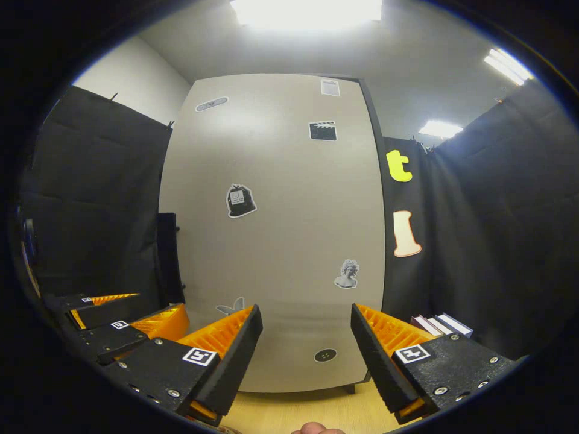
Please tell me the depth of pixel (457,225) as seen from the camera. Around 0.726 meters
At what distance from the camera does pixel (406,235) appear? Around 0.893 meters
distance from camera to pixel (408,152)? Around 1.115 meters
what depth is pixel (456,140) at Around 0.732 meters
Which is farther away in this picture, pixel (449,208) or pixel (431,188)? Pixel (431,188)
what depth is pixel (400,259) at Around 0.845 meters
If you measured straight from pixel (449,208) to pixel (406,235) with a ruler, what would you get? Around 0.331 meters
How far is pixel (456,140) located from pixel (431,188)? Around 0.416 meters
